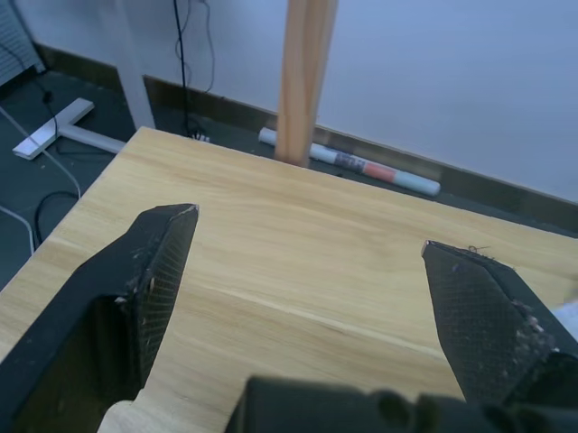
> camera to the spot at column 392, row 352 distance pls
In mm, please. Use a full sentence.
The distance from the camera to the spot at column 392, row 352 is 183 mm.
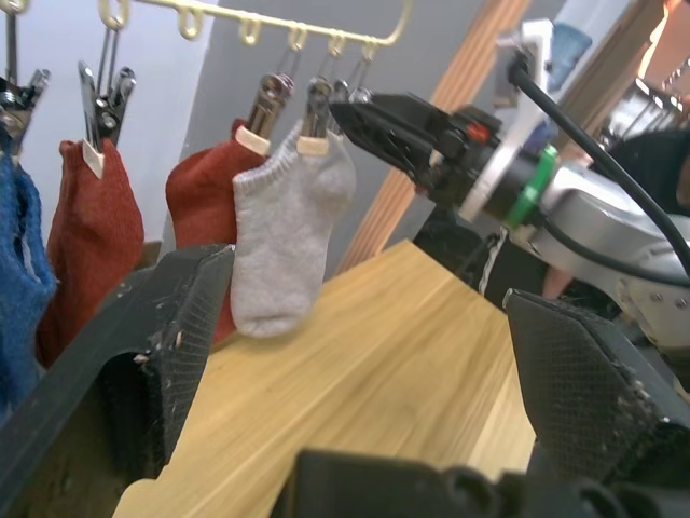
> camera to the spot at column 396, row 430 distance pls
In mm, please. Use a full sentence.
The distance from the camera to the spot at column 396, row 430 is 368 mm.
